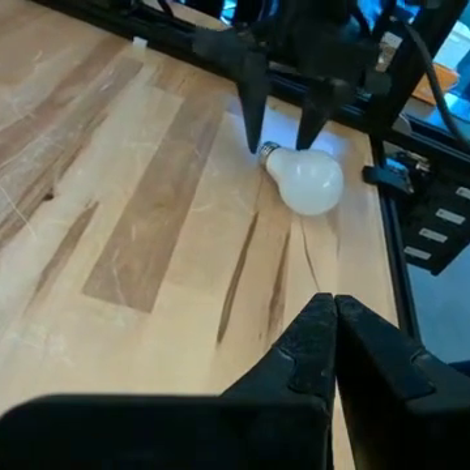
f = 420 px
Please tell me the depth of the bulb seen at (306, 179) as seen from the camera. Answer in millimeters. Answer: About 399 mm.
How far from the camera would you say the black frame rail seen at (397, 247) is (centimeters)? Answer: It's about 44.2 cm away.
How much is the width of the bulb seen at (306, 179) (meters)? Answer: About 0.072 m across.
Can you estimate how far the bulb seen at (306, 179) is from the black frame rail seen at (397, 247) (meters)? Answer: roughly 0.125 m
